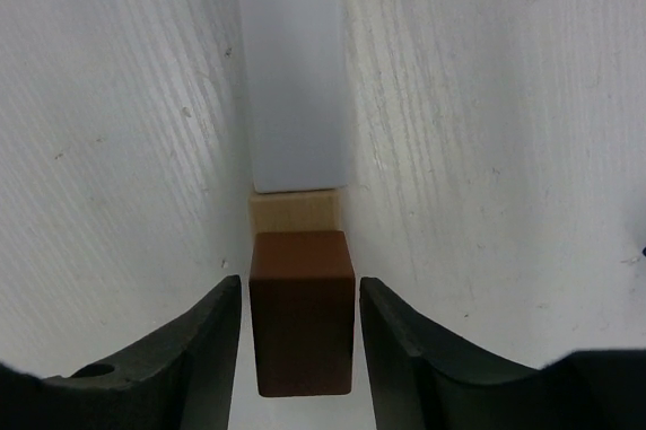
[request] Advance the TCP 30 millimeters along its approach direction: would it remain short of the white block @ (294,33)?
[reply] yes
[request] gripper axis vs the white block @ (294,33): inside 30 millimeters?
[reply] no
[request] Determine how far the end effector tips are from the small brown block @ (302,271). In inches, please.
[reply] 0.9 inches
